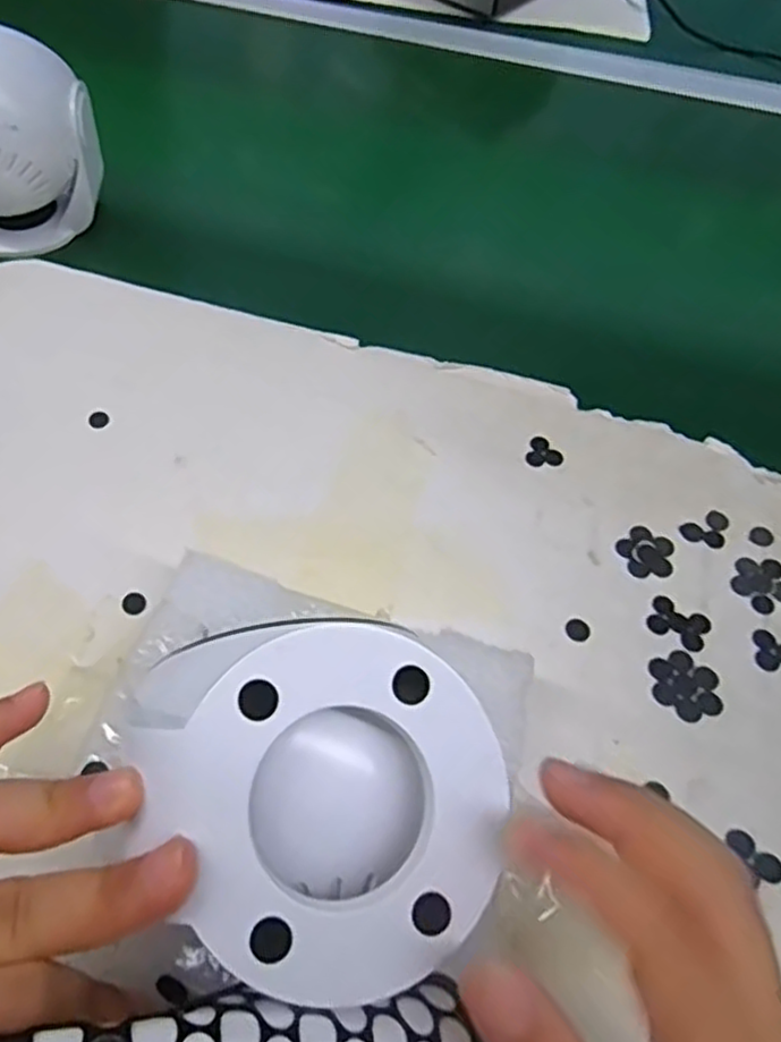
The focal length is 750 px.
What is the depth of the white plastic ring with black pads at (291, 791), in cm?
20.6
